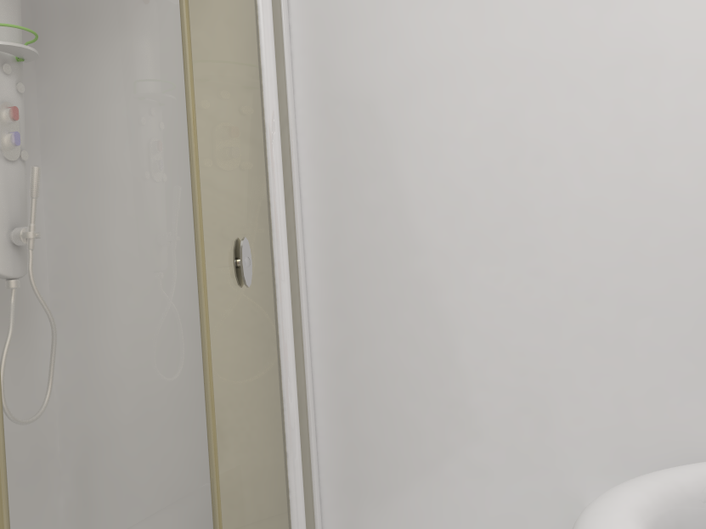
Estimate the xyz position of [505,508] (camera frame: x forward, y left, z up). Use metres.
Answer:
(1.86, -0.37, -0.60)

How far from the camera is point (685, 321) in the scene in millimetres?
1721

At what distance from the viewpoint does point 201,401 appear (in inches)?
83.5

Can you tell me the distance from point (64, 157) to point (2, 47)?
45 centimetres

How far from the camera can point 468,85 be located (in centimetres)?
187

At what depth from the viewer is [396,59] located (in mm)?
1929

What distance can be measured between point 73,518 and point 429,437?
1157 mm

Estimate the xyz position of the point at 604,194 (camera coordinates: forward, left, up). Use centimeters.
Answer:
(177, -58, 16)

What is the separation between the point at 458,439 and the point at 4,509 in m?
1.05

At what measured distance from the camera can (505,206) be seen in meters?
1.85

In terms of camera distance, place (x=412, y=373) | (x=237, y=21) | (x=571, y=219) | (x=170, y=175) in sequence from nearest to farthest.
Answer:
1. (x=237, y=21)
2. (x=571, y=219)
3. (x=412, y=373)
4. (x=170, y=175)

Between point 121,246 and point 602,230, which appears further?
point 121,246

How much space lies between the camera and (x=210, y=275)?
1562 millimetres

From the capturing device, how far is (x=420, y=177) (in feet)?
6.28

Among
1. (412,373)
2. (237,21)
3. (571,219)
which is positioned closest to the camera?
(237,21)

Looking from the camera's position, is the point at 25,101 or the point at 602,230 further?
the point at 25,101

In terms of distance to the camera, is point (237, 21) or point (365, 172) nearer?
point (237, 21)

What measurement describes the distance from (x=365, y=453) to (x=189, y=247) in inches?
29.5

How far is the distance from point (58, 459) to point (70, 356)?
1.06ft

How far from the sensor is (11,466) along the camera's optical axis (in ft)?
6.91

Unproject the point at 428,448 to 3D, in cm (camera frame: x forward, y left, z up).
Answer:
(192, -19, -47)

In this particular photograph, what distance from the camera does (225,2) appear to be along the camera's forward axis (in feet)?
5.39

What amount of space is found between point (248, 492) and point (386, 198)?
2.63 ft
